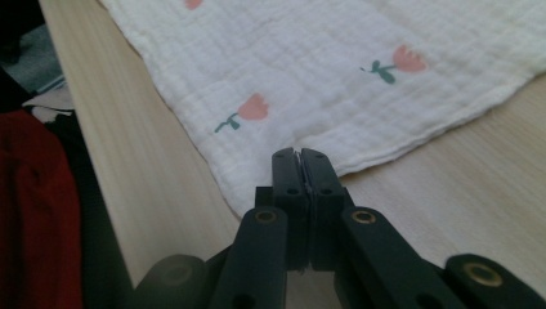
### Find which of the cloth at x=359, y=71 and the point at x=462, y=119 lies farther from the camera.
The cloth at x=359, y=71 is the farther one.

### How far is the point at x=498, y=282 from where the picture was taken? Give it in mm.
The depth is 51 mm.

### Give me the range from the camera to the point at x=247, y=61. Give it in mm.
151 mm from the camera.

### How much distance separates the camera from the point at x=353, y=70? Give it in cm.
Estimated at 13.5 cm.

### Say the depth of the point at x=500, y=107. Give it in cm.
Approximately 11.4 cm.

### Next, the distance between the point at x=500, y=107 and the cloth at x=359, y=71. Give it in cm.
Estimated: 5.9 cm.

